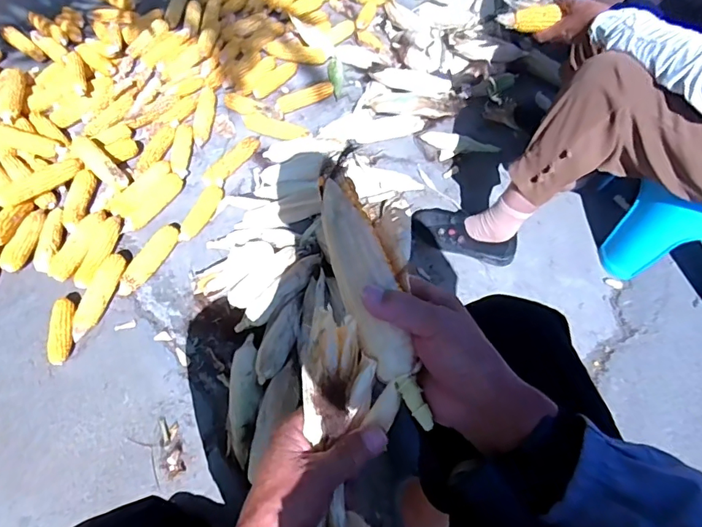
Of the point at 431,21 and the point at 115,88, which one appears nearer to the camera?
the point at 115,88

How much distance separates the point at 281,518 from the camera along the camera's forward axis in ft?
1.101

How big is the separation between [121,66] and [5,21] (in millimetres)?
468

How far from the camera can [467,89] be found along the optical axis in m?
1.513

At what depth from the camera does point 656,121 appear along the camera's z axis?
0.840 meters

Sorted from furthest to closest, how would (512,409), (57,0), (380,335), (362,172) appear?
(57,0) → (362,172) → (380,335) → (512,409)

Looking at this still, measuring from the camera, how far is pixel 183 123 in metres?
1.306

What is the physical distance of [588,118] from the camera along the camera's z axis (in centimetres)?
84.7

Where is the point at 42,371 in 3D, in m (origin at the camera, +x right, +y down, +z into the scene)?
(-0.631, 0.220, 0.895)

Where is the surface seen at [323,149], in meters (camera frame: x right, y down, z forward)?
(-0.080, -0.318, 1.302)

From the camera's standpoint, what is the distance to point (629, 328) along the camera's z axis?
1.149 m

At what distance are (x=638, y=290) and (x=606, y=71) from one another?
0.605 meters

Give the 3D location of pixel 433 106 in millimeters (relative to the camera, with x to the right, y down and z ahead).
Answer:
(228, -444, 1350)

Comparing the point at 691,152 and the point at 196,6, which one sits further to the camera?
the point at 196,6

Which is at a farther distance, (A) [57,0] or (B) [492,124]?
(A) [57,0]

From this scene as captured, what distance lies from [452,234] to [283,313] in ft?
1.499

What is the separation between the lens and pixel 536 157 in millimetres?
939

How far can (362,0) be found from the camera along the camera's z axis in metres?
1.845

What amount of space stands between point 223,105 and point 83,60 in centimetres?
46.6

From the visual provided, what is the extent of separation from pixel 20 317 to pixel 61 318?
128mm

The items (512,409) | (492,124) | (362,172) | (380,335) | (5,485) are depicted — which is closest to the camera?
(512,409)

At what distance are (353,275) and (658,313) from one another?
106.3cm

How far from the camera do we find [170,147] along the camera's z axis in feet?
4.080
